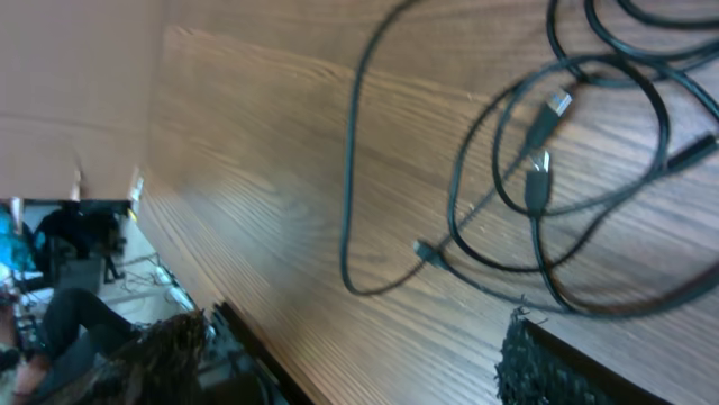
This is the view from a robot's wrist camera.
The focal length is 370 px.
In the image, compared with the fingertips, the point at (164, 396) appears lower.
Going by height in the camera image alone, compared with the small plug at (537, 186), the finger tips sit lower.
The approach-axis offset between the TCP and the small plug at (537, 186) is 16 centimetres.
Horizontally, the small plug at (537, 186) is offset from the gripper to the right.
